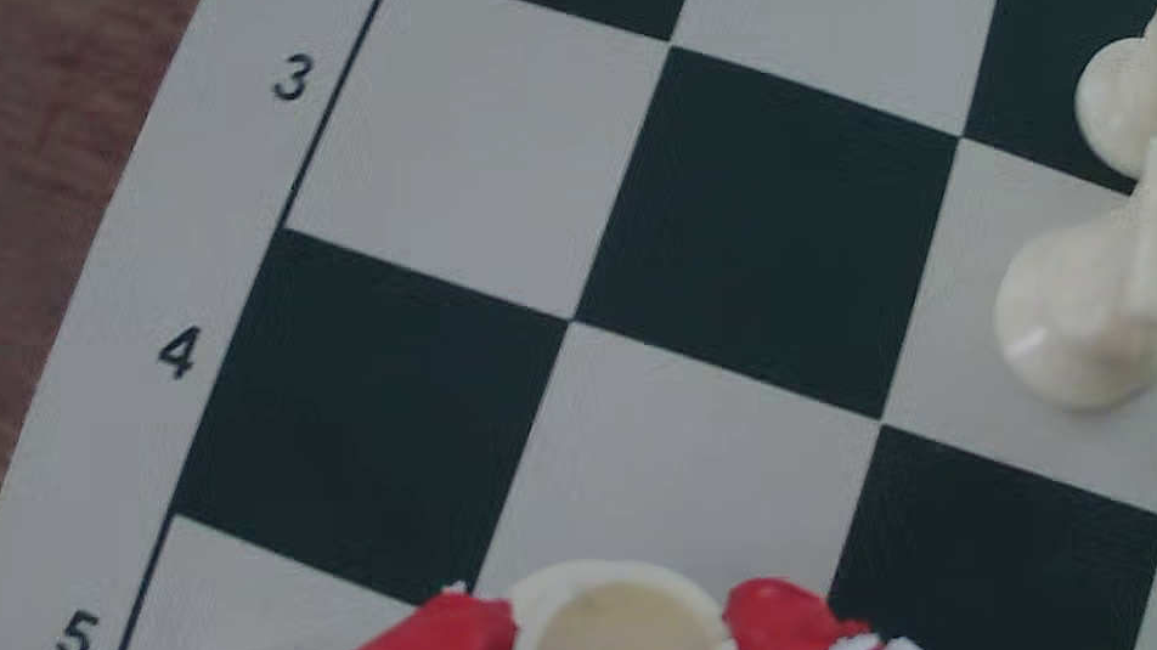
Operator: To move the green square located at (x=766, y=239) toward the middle of the image, do I slide it left or right? Answer in JSON.
Robot: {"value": "left"}
Operator: If you faced the camera, which of your ears, right or left, would be nearer to the green square? Answer in JSON.
Robot: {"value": "left"}
